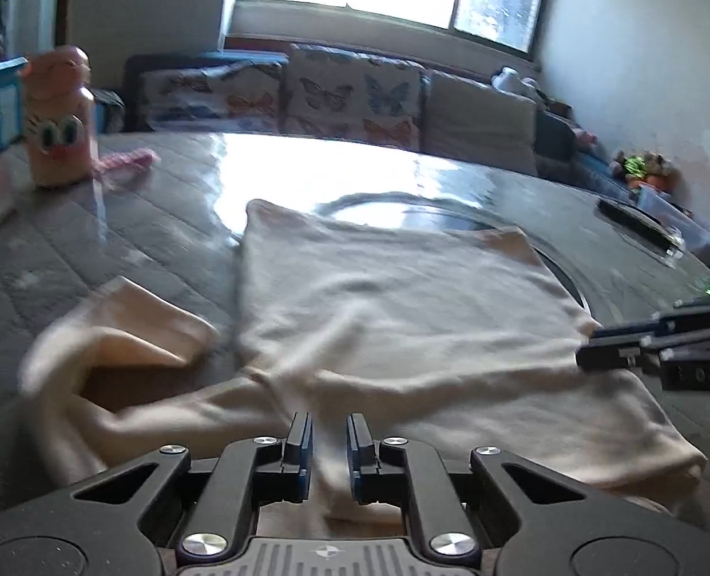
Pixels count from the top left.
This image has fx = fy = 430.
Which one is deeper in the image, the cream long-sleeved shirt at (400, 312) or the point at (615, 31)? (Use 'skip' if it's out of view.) the point at (615, 31)
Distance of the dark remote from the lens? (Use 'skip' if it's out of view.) 0.648 m
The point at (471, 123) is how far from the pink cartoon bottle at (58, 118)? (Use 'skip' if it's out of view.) 1.884 m
